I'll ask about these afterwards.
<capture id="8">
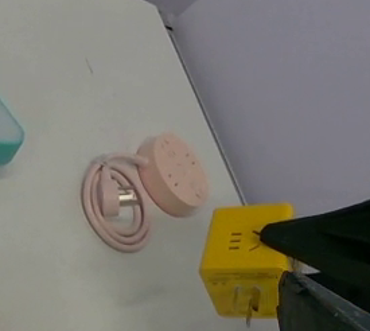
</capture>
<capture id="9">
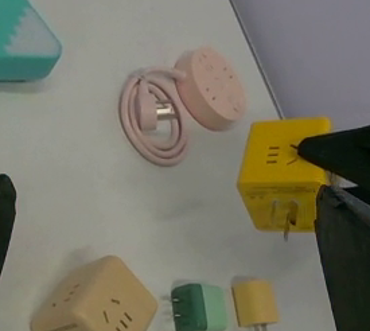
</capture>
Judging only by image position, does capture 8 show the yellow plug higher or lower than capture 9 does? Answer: lower
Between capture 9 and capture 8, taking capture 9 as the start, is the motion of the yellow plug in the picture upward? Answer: no
